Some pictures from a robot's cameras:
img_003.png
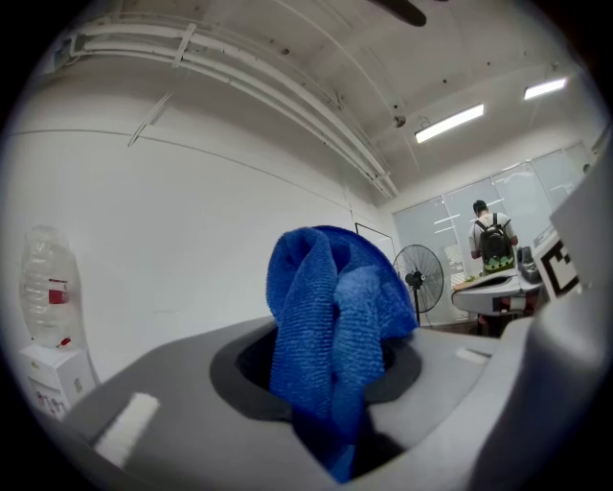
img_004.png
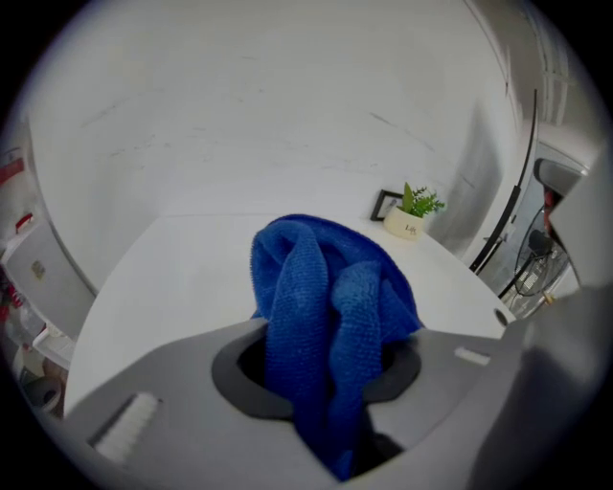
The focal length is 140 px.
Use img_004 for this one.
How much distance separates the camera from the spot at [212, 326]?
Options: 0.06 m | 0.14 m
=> 0.14 m
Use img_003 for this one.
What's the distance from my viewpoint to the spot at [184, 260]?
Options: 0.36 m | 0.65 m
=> 0.65 m
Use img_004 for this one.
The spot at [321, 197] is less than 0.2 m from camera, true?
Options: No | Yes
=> No
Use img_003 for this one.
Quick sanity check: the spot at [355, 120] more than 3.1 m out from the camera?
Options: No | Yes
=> No
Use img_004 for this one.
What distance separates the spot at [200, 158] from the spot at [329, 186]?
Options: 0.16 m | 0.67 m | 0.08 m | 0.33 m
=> 0.33 m
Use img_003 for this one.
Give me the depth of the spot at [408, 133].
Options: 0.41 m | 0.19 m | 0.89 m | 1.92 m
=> 1.92 m
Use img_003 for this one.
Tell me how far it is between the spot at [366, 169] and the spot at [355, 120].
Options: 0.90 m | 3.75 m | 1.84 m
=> 0.90 m
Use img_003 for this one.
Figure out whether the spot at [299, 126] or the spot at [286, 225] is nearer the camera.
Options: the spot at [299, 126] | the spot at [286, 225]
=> the spot at [286, 225]
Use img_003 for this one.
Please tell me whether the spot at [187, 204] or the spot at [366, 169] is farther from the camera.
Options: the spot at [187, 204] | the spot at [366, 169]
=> the spot at [366, 169]
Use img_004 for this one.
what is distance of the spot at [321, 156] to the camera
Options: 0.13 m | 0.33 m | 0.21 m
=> 0.33 m
